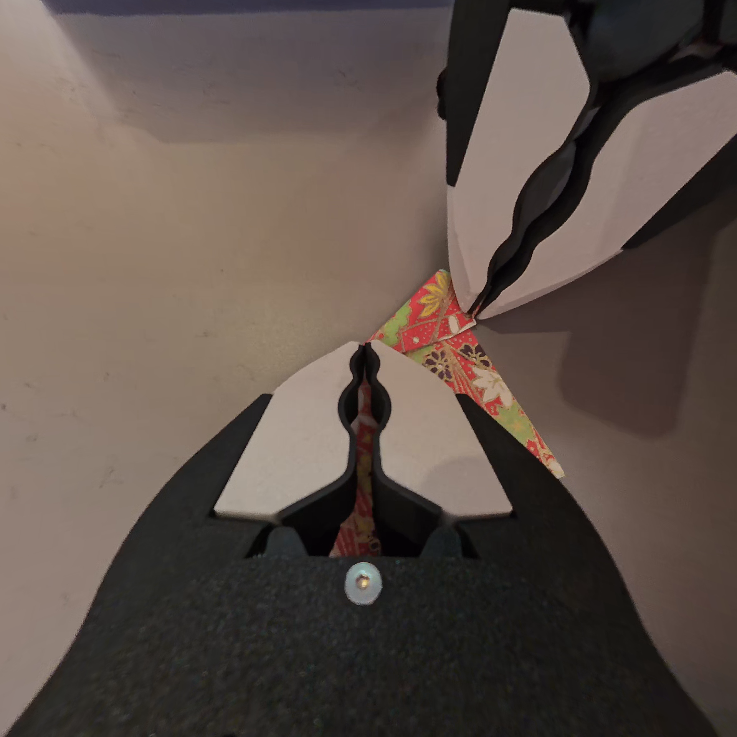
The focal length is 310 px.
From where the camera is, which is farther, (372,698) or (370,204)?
(370,204)

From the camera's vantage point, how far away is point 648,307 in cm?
14.7

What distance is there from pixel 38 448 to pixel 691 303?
31.2 cm

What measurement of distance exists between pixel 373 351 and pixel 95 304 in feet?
0.477

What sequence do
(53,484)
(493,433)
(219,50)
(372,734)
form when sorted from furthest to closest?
(219,50) → (53,484) → (493,433) → (372,734)

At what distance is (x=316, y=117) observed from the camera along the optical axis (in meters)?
0.170

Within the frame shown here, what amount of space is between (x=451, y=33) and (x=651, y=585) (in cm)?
20.4

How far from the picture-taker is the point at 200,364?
14.8 cm

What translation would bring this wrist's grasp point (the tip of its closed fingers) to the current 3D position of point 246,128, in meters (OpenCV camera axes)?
(-0.066, -0.123, 0.027)

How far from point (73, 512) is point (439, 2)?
0.330 meters

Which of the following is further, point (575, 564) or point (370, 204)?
point (370, 204)

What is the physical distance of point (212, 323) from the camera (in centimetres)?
15.1

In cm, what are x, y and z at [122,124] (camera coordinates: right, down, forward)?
(-13.7, -13.6, 17.3)

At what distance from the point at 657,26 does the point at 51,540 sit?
27.2 cm

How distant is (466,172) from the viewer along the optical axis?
10.1 centimetres

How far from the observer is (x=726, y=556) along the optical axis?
127 mm

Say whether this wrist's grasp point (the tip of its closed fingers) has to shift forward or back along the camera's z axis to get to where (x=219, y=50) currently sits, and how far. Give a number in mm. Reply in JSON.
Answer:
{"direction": "forward", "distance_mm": 37}

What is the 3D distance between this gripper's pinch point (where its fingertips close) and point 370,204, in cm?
7.7

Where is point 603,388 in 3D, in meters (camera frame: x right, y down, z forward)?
(0.107, 0.009, 0.141)

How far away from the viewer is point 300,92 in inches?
6.83

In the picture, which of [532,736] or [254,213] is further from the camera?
[254,213]

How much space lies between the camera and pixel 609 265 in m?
0.151

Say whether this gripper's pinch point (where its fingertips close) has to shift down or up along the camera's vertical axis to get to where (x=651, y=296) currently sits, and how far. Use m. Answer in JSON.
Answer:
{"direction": "up", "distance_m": 0.025}

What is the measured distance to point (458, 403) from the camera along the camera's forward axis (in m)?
0.091

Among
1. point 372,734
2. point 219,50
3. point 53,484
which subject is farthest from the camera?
point 219,50

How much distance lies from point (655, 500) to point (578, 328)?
0.080 m

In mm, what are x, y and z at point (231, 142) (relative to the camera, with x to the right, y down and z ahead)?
(-75, -123, 169)
